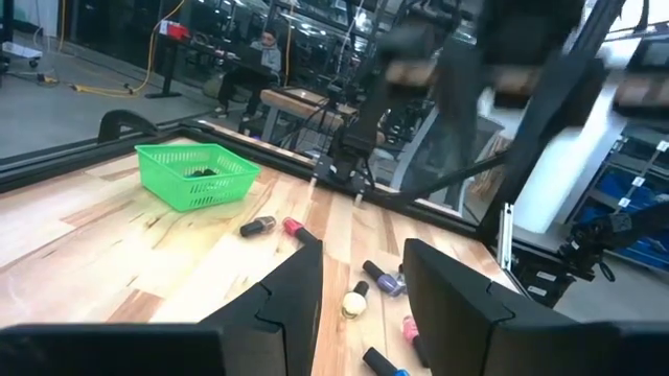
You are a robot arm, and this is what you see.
The segment joining pixel x=155, y=220 and the distant bench at pixel x=297, y=102 has a length of 1.70 metres.
The range from the camera to the distant bench at pixel x=297, y=102 is 2.03 metres.
Between pixel x=284, y=53 and pixel x=155, y=220, the greater distance from the camera belongs to pixel x=284, y=53.
The difference in camera distance, pixel x=335, y=154 minus pixel x=182, y=207, is 0.31 metres.
The camera is separated from pixel x=318, y=104 by 2.11 metres.
Of the pair pixel x=88, y=34 and pixel x=589, y=100, the one farther out is pixel x=88, y=34.
